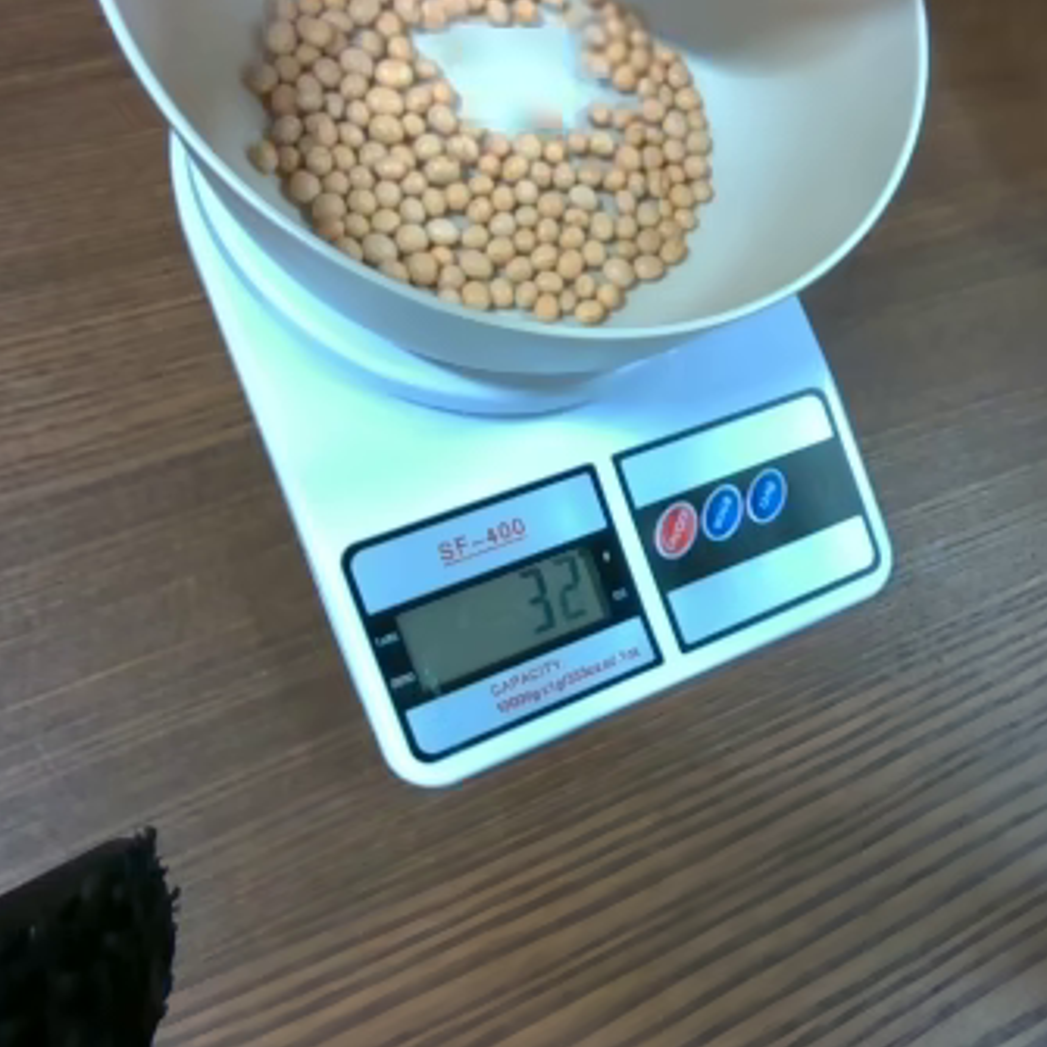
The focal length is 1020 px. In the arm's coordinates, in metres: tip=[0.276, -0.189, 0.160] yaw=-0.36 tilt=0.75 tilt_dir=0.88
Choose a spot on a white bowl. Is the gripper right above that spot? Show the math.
White bowl: pixel (804, 45)
Where the gripper would land: (461, 830)
Offset right in the image ≈ 0.066 m
Offset up in the image ≈ 0.191 m
Image right, in the arm's axes = (cos(yaw), sin(yaw)) = (cos(-0.36), sin(-0.36)) = (0.936, -0.352)
Image up, in the arm's axes = (-sin(yaw), cos(yaw)) = (0.352, 0.936)
Move = offset right × image right + offset up × image up = 0.066 × (0.936, -0.352) + 0.191 × (0.352, 0.936) = (0.129, 0.156) m
Target = tip + move = (0.276, -0.189) + (0.129, 0.156) = (0.405, -0.033) m
Distance to move = √(0.129² + 0.156²) = 0.202 m
Lined up (within 0.02 m)? 0.202 ≥ 0.02, so no
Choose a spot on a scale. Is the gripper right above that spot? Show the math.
Scale: pixel (576, 529)
Where the gripper would land: (461, 830)
Offset right in the image ≈ 0.023 m
Offset up in the image ≈ 0.076 m
Image right, in the arm's axes = (cos(yaw), sin(yaw)) = (cos(-0.36), sin(-0.36)) = (0.936, -0.352)
Image up, in the arm's axes = (-sin(yaw), cos(yaw)) = (0.352, 0.936)
Move = offset right × image right + offset up × image up = 0.023 × (0.936, -0.352) + 0.076 × (0.352, 0.936) = (0.048, 0.063) m
Target = tip + move = (0.276, -0.189) + (0.048, 0.063) = (0.324, -0.126) m
Distance to move = √(0.048² + 0.063²) = 0.079 m
Lined up (within 0.02 m)? 0.079 ≥ 0.02, so no
